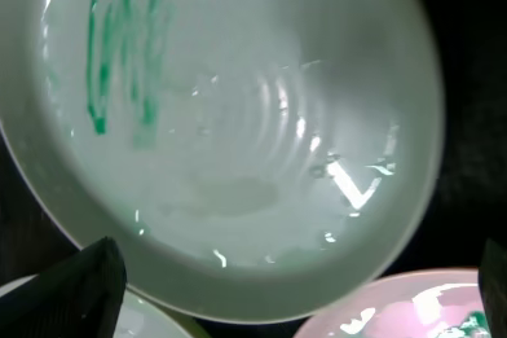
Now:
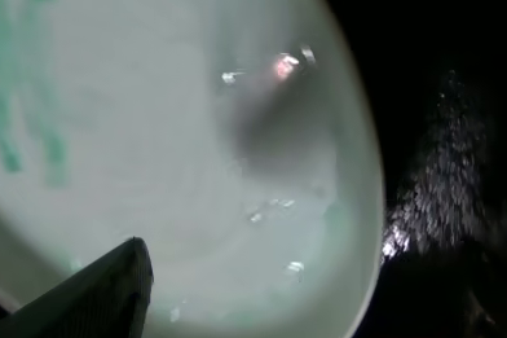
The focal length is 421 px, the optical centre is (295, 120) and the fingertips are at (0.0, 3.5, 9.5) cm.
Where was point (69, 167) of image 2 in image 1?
[154, 131]
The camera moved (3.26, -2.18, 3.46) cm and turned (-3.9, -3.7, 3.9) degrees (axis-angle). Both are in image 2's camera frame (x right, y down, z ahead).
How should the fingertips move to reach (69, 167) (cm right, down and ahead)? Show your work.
Same point in image 1: (154, 131)
Lens distortion: small
Corrected for the turn = (154, 131) rotated by (3.9, 3.7, -3.9) degrees = (184, 111)
Disparity in x = 184 - 69 = 115 px
Pixels from centre = 184 - 295 = -111 px
Depth = (focal length * move right - pixels from centre * move ahead) / disparity = (421 * 3.26 - (-111) * 3.46) / 115 = (1372.46 - (-384.06)) / 115 = 1756.52 / 115 = 15.3 cm
Right of the camera = (x - centre x) * depth / focal length = (69 - 295) * 15.3 / 421 = -8.2 cm
Down from the camera = (y - centre y) * depth / focal length = (167 - 120) * 15.3 / 421 = 1.7 cm
Offset = (right, down, depth) - fingertips = (-8.2, 1.7, 15.3) - (0.0, 3.5, 9.5) = (-8.2, -1.8, 5.8) cm
Is that point where the fingertips would close? no
